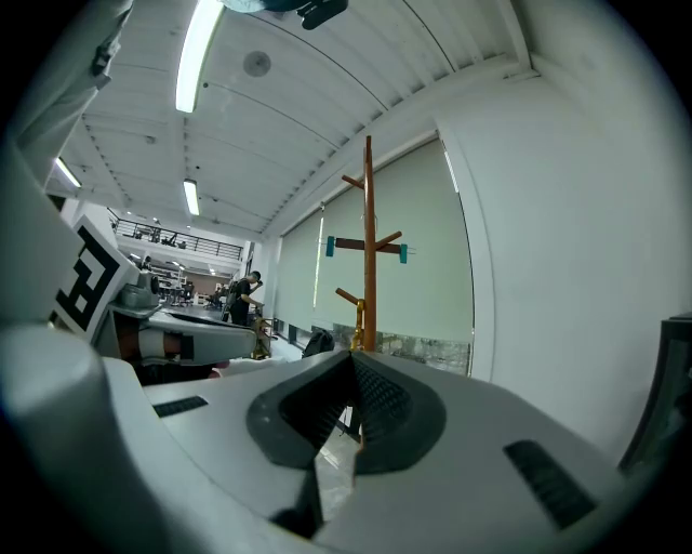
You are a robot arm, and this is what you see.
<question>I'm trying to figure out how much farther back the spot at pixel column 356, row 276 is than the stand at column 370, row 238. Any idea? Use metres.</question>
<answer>1.11 m</answer>
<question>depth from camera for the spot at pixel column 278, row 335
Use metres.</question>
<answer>2.97 m</answer>
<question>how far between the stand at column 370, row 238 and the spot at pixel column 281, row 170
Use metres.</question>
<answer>2.31 m</answer>
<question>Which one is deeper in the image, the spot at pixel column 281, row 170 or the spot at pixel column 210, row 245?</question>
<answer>The spot at pixel column 210, row 245</answer>
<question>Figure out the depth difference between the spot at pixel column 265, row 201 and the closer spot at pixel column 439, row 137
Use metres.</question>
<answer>1.69 m</answer>
